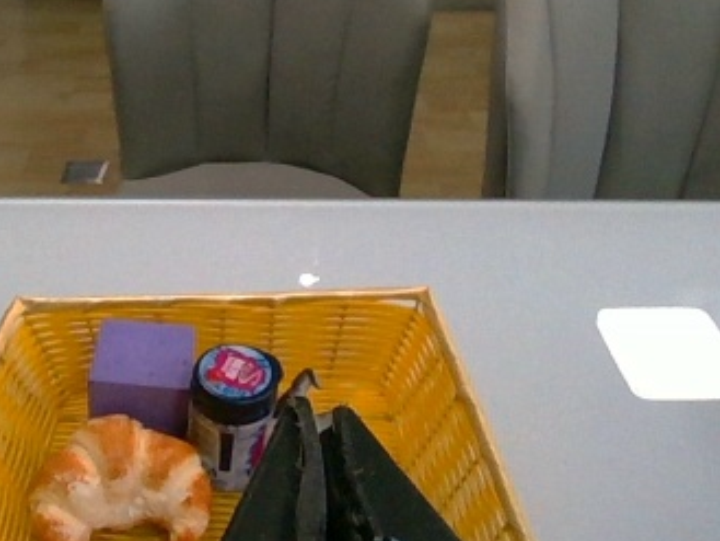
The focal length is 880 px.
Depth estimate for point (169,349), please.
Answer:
51.1 centimetres
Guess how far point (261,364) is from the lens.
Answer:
48.2 centimetres
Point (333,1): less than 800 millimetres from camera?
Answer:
no
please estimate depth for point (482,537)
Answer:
45.9 centimetres
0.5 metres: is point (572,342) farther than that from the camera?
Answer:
yes
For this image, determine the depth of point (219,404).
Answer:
46.2 centimetres
